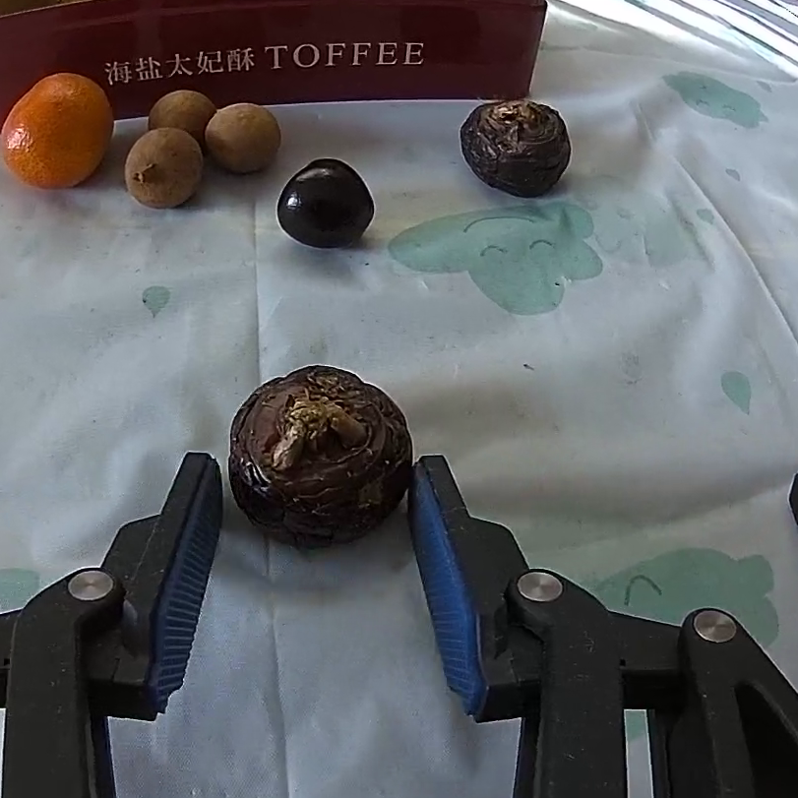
Input: Not the length, the width: how wide is the dark wrinkled fruit at column 322, row 457? Use centimetres. A rough figure will do.
Output: 4
Input: What's the range from the camera to the dark round fruit at column 325, row 215? Use centimetres. A rough figure will do.
Output: 16
Input: Depth to the red TOFFEE tin, please. Use centimetres. A rough figure will do.
Output: 21
Input: What's the distance from my viewpoint to the dark wrinkled fruit at column 322, row 457? Use centimetres. A rough figure will do.
Output: 11
